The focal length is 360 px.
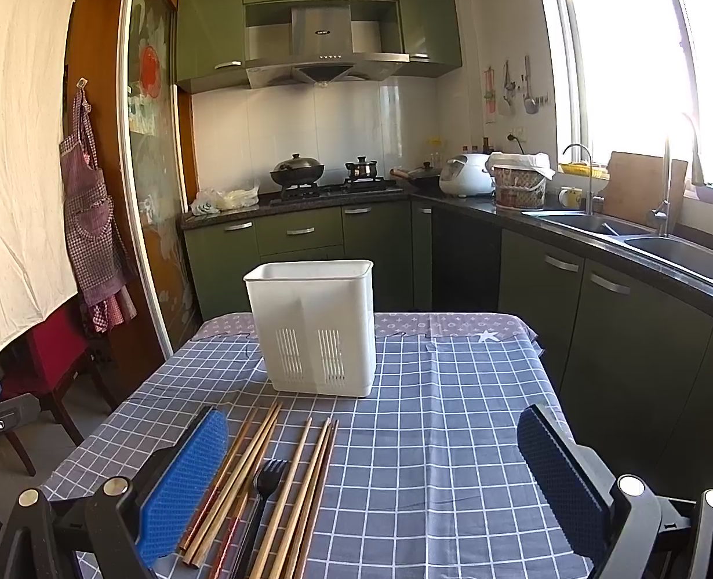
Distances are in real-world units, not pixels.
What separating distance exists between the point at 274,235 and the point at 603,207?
5.266 feet

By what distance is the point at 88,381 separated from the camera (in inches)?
68.25

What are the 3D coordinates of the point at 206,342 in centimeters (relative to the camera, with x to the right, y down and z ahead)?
(-27.3, 9.3, 60.5)

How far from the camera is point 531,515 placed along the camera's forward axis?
0.773 feet

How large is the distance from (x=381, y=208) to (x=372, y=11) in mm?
1419

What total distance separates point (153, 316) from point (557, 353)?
4.871 feet

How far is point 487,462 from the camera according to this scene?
0.304 m

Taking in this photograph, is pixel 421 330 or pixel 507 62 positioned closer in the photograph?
pixel 421 330

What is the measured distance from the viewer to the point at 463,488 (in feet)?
0.922

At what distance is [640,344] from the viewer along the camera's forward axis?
60.7 cm

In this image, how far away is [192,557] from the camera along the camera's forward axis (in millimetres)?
213

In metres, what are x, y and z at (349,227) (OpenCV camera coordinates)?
(-0.038, -0.345, 1.969)

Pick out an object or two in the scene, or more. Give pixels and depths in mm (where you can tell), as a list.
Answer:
- sink [678,257]
- blue checked cloth [441,452]: 327 mm
- white slotted utensil holder [317,327]: 398 mm
- black plastic fork [254,516]: 265 mm

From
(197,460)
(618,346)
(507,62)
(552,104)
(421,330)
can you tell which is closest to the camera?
(197,460)

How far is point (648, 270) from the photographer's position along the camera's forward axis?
57.0cm

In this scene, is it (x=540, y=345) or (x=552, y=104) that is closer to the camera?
(x=540, y=345)

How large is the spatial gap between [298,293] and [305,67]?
1938 millimetres

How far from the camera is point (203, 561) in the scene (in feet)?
0.702
